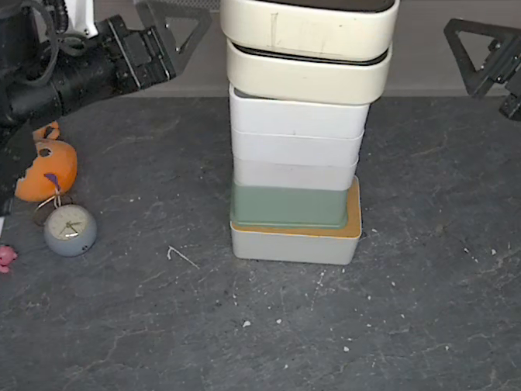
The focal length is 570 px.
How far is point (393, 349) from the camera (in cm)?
88.5
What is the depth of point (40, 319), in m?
0.915
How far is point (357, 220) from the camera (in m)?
0.920
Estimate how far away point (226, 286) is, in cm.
95.4
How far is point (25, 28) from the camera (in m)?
0.401
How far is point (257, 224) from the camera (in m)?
0.912
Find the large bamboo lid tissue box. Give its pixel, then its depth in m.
(308, 245), 0.961 m
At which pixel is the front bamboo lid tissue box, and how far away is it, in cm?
(253, 150), 78.1 cm
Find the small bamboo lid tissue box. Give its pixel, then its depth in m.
(268, 174), 0.827 m
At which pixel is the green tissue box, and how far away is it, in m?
(251, 205), 0.885 m
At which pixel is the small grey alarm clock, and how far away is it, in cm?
(70, 229), 96.9 cm
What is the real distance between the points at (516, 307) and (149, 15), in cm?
79.1
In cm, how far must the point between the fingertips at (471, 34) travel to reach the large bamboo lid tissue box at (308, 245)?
50.8
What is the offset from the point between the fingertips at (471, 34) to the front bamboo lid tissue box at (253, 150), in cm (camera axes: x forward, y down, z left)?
22.6, 11.6, 21.4
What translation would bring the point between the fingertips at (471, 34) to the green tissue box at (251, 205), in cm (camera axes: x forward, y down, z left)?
33.1, 20.3, 21.6
